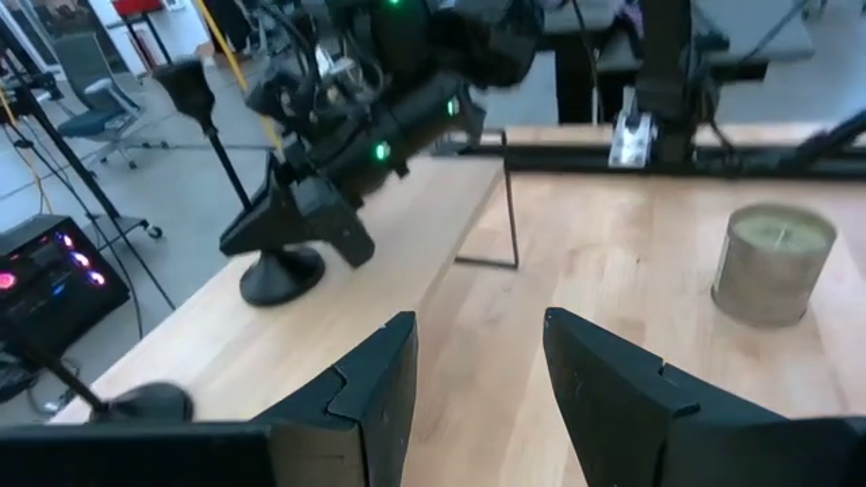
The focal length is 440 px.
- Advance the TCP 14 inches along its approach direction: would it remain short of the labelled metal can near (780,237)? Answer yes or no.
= No
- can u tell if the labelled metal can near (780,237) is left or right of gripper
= right
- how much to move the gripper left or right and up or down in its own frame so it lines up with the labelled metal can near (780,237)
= Right 11.2 inches, down 2.5 inches
